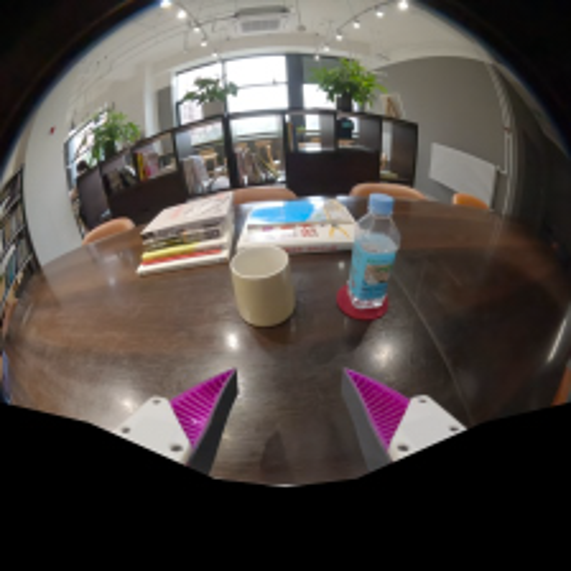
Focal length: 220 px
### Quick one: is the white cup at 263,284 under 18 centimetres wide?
Yes.

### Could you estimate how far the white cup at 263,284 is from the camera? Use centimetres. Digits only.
28.0

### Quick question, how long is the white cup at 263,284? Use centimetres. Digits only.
11.5

